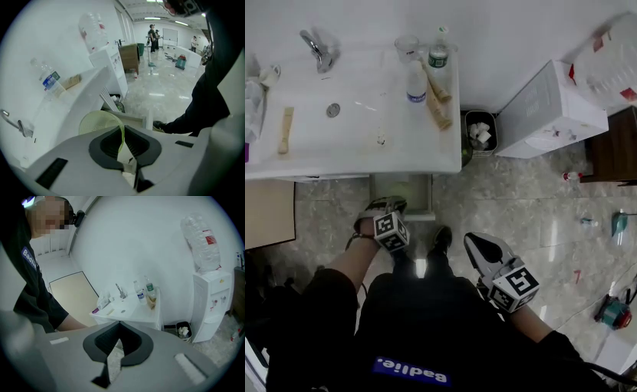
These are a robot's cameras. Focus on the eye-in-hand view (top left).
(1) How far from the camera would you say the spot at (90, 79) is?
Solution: 13.9 centimetres
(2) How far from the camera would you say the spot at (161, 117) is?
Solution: 73.7 centimetres
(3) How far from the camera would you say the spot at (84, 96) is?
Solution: 12.2 centimetres
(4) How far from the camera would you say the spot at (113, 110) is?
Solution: 35.9 centimetres
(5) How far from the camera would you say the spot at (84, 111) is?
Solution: 12.5 centimetres
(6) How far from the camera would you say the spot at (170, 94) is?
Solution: 93.4 centimetres
